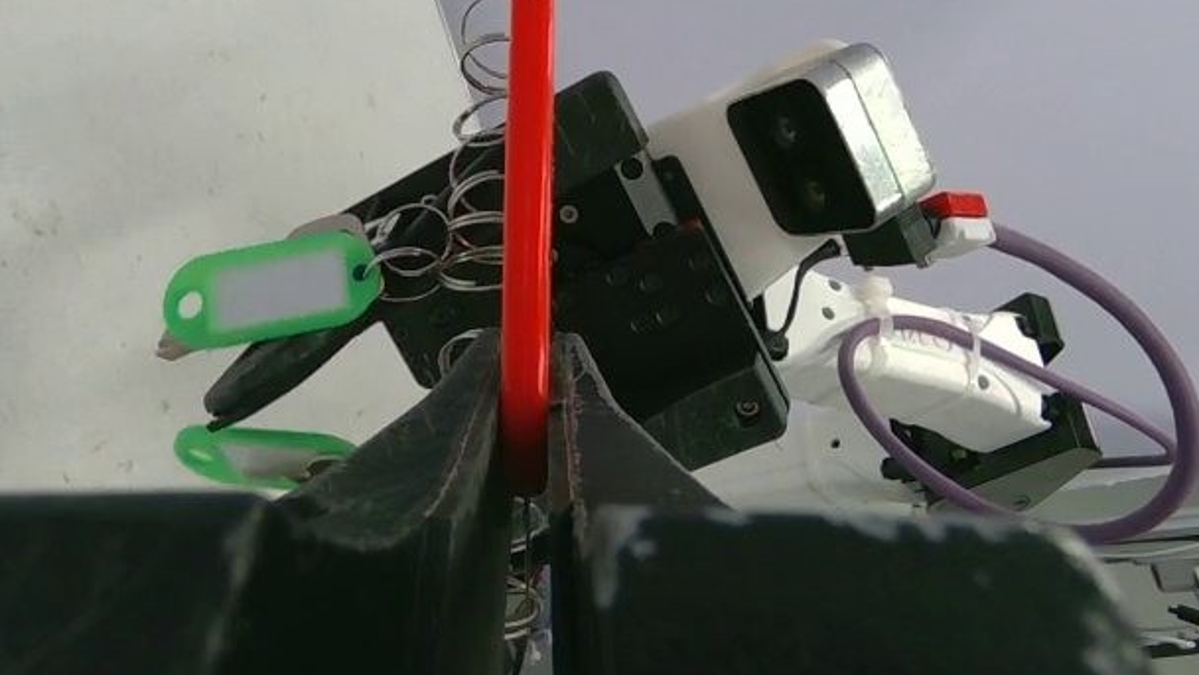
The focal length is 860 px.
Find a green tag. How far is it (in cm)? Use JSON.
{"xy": [292, 287], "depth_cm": 22.2}
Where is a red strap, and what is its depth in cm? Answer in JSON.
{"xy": [529, 125], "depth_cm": 10.9}
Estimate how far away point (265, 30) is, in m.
0.581
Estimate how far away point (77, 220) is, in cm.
41.3
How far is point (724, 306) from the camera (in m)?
0.232
